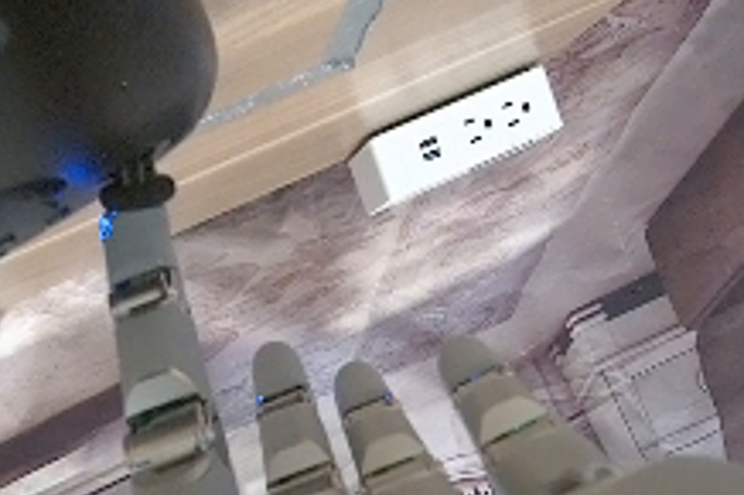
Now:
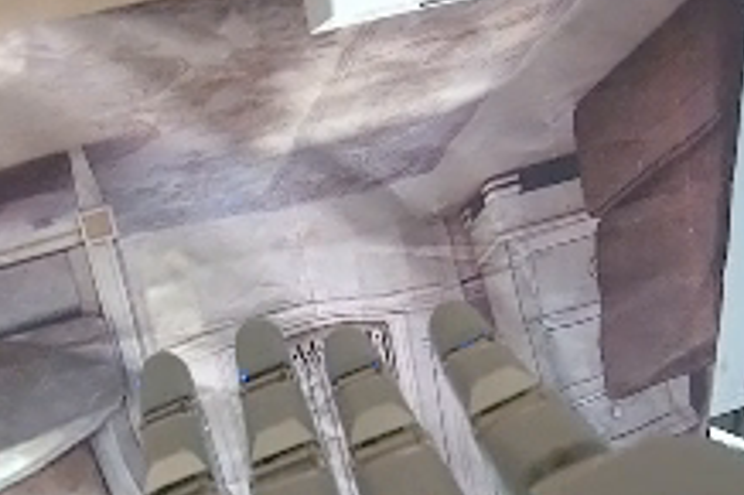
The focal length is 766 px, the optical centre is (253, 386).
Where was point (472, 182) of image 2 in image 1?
[555, 320]
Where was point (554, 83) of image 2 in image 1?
[620, 208]
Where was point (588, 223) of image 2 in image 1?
[686, 337]
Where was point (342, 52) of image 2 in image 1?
[402, 224]
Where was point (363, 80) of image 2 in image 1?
[427, 245]
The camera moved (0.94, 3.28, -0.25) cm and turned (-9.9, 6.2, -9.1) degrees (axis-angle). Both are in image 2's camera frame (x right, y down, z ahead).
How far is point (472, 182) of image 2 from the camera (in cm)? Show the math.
Same point in image 1: (555, 320)
Lens distortion: small, but non-square pixels can throw off triangulation
Depth ≈ 65.8 cm
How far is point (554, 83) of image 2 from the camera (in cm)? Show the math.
Same point in image 1: (620, 208)
Lens distortion: small, but non-square pixels can throw off triangulation
Depth ≈ 64.5 cm
